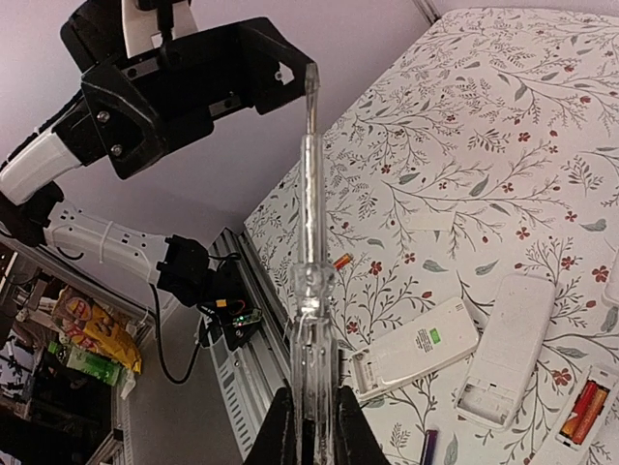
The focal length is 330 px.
| farthest of the surface at [561, 438] and the surface at [64, 78] | the surface at [64, 78] |
| camera proximity the surface at [461, 146] vs the surface at [551, 411] | the surface at [551, 411] |
| the surface at [215, 355]/the surface at [49, 159] closer to camera | the surface at [49, 159] |
| distance from camera to the surface at [251, 152] | 26.3 inches |
| distance from the surface at [215, 355] to the surface at [461, 146] | 19.3 inches |
| spatial distance the surface at [561, 438] to the surface at [251, 152] | 26.4 inches |
